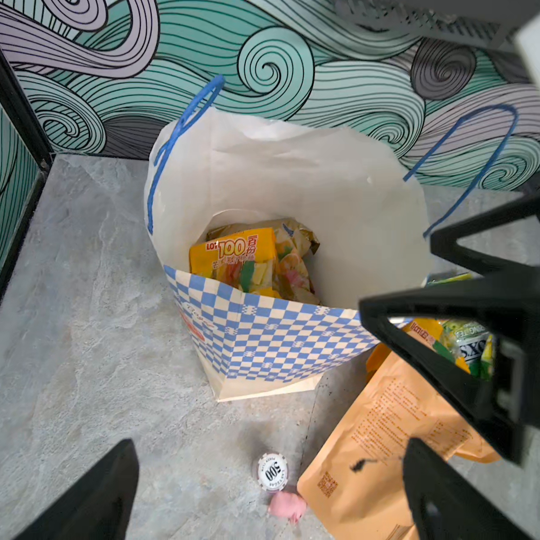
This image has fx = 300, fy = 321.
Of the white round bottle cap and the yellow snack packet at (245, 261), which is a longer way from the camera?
the yellow snack packet

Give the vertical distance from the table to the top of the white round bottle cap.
around 6.7 centimeters

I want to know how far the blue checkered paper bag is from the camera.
around 40.4 centimeters

